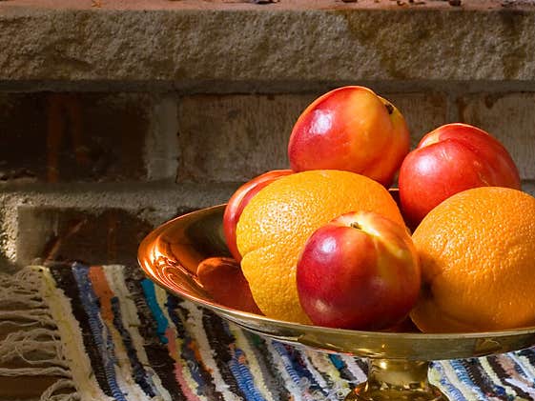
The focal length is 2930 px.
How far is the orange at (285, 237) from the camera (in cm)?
147.1
